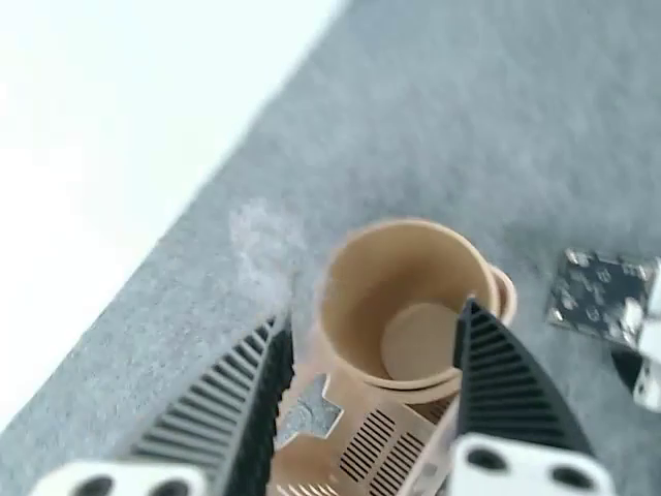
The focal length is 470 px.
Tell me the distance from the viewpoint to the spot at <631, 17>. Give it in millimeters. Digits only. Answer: 394
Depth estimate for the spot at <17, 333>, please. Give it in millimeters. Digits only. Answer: 399
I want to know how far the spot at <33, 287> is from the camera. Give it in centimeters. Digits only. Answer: 41.2
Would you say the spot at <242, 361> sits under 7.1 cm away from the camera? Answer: No
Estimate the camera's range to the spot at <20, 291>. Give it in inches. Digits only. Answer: 16.2
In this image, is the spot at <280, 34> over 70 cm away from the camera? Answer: No
